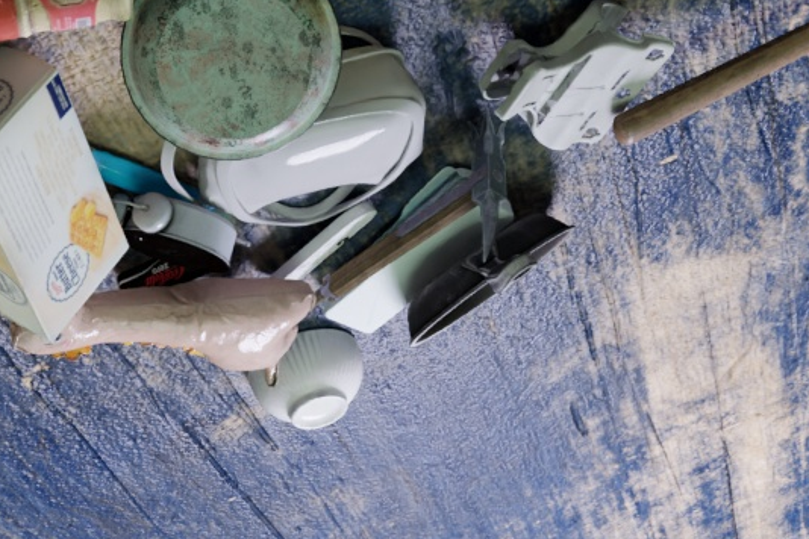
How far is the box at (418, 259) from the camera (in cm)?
127.4
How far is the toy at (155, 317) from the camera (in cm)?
119.8
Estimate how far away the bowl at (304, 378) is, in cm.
138.7
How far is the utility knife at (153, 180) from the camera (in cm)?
113.0
